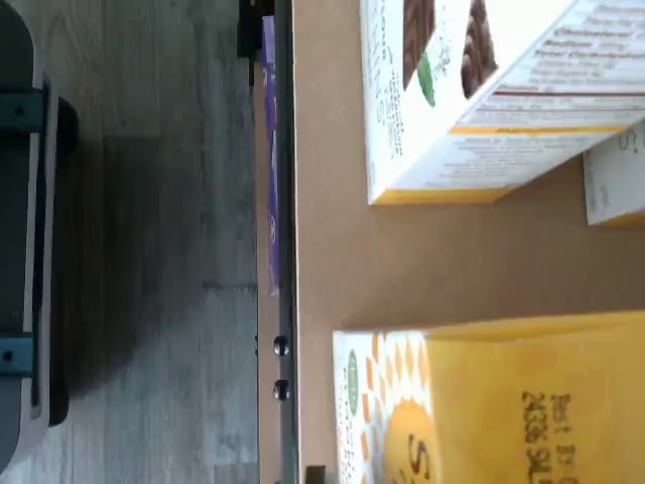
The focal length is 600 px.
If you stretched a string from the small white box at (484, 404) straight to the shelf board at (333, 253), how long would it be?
It's about 143 millimeters.
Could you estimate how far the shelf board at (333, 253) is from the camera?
Looks like 245 millimeters.
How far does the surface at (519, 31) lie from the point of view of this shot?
Around 111 millimeters.
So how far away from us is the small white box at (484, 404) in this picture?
106 millimeters.
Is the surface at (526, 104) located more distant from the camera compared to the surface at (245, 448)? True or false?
False.
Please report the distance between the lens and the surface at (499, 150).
Its depth is about 176 millimeters.
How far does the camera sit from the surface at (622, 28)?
Close to 106 millimeters.
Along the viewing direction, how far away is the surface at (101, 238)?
943 millimeters from the camera.
